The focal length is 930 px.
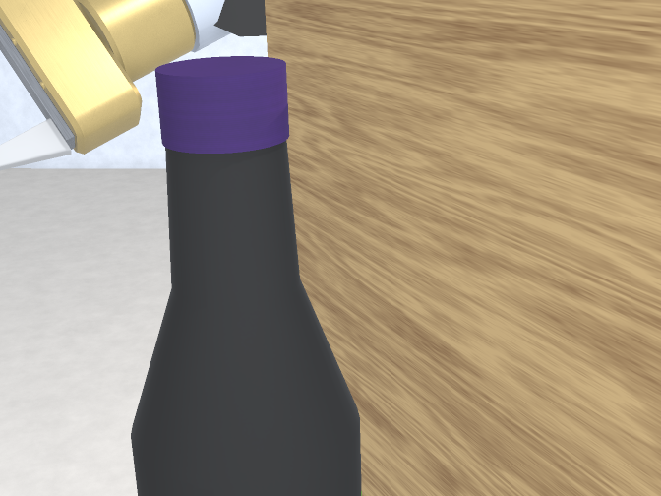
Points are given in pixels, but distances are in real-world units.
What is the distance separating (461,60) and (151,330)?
2.215m

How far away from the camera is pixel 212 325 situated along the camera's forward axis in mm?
217

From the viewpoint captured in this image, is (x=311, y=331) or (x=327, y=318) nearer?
(x=311, y=331)

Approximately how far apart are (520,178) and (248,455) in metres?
0.108

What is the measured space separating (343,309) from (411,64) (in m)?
0.119

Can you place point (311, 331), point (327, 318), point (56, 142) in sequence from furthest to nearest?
point (56, 142), point (327, 318), point (311, 331)

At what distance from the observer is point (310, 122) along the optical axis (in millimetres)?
380

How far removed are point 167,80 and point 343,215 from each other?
6.70 inches

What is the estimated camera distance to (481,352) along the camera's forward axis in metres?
0.295

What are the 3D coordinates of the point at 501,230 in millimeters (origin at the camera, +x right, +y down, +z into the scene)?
(50, -5, 274)

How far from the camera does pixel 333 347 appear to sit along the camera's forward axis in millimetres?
400

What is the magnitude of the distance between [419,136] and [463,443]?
4.10 inches

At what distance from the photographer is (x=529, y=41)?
0.247 metres

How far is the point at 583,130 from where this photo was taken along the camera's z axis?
0.769 ft

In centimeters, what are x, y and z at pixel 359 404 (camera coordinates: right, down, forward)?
(1.2, 6.5, 38.6)

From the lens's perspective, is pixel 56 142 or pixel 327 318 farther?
pixel 56 142

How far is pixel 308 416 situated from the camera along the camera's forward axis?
22.3 cm

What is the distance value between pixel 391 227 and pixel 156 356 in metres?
0.127

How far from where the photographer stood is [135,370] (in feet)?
7.222

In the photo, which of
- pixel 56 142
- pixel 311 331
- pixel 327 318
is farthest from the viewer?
pixel 56 142

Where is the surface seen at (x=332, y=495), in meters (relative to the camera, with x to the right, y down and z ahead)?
(0.001, 0.061, 0.229)

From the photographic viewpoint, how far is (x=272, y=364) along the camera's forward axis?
219 mm
